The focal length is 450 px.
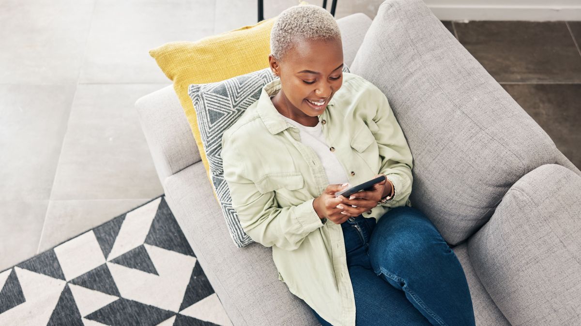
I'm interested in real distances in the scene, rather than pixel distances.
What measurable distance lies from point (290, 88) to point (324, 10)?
0.66 ft

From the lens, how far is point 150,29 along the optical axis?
7.75ft

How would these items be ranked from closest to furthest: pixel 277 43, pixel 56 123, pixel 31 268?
pixel 277 43 < pixel 31 268 < pixel 56 123

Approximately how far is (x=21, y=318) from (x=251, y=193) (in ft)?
3.36

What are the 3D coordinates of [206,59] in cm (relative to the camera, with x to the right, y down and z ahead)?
(-26, -32, 138)

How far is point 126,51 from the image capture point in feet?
7.49

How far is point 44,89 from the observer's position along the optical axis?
2154mm

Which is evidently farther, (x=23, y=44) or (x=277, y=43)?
(x=23, y=44)

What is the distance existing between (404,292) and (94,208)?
51.3 inches

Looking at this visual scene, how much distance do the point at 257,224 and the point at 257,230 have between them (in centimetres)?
2

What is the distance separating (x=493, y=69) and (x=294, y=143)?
1.55 metres

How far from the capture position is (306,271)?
1.20 meters

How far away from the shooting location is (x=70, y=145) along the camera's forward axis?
78.4 inches

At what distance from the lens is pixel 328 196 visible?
3.66 feet

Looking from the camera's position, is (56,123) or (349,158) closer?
(349,158)

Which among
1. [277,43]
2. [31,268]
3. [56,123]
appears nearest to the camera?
[277,43]

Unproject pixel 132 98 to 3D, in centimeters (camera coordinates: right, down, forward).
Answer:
(-75, -30, 214)

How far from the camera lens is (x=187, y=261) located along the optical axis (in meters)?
1.70

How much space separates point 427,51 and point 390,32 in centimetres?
12

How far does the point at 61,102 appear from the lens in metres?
2.12

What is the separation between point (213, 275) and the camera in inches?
50.6

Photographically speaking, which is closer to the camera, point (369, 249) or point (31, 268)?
point (369, 249)

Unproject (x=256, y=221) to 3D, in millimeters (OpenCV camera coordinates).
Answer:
(-90, 155, 1188)
